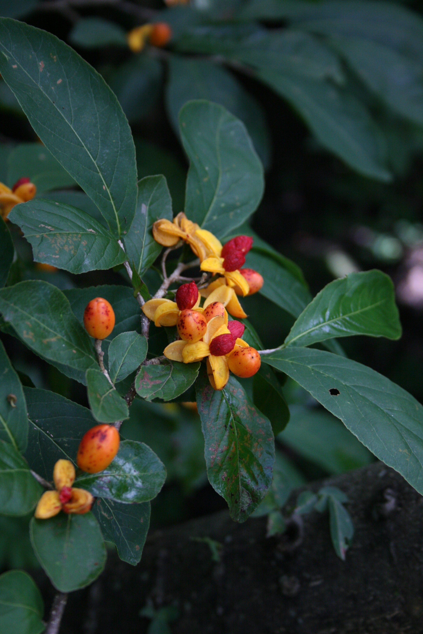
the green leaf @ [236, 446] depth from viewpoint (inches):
10.4
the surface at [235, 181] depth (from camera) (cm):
34.4
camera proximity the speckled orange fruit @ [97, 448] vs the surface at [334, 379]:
speckled orange fruit @ [97, 448]
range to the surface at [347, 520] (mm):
336
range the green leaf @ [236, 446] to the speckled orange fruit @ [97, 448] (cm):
6.2
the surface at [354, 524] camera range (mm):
342
